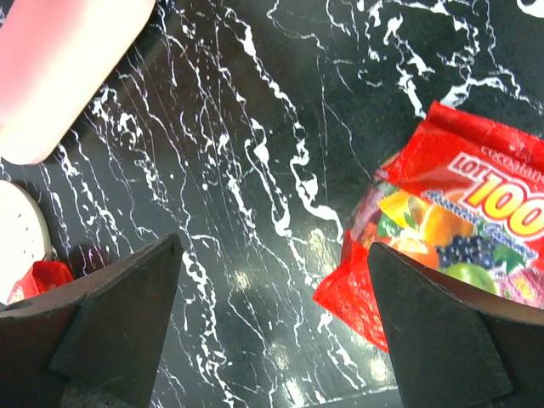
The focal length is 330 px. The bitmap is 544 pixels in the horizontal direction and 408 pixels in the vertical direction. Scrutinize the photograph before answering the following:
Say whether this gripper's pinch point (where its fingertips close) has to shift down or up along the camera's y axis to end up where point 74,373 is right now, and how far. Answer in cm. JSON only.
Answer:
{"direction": "down", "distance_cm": 1.7}

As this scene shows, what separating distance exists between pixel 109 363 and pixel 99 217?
41.6 centimetres

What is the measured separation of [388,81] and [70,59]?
1.232ft

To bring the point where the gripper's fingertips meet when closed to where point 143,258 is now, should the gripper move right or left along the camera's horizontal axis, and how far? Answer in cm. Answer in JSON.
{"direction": "left", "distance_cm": 4.5}

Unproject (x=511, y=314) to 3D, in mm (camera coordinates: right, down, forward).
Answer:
(50, 23, 70)

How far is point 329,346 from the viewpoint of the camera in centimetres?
32.6

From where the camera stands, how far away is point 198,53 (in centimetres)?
35.6

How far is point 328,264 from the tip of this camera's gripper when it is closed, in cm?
18.0

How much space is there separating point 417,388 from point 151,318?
0.088 metres

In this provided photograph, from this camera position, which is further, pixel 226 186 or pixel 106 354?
pixel 226 186

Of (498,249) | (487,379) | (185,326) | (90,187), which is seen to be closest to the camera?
(487,379)

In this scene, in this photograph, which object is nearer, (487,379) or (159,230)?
(487,379)

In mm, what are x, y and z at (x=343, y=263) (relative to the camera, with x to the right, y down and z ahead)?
(53, 43, 257)

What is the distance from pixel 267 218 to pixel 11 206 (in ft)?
1.495

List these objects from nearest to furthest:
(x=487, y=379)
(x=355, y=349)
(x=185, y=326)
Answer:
(x=487, y=379) < (x=355, y=349) < (x=185, y=326)

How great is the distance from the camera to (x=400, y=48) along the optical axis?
0.888ft

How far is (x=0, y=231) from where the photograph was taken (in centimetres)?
55.0

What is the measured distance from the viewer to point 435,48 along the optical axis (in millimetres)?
260

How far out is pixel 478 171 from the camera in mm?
214

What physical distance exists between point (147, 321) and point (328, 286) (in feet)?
0.576

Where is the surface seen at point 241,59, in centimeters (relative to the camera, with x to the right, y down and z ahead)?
(-3.4, -14.9, 33.4)

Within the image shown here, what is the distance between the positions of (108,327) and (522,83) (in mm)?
296

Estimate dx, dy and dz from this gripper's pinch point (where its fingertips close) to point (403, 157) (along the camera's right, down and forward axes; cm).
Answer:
(9.3, -5.5, 8.8)

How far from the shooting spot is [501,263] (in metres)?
0.205

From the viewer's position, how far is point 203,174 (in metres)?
0.369

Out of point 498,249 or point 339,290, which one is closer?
point 498,249

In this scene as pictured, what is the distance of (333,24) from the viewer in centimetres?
29.2
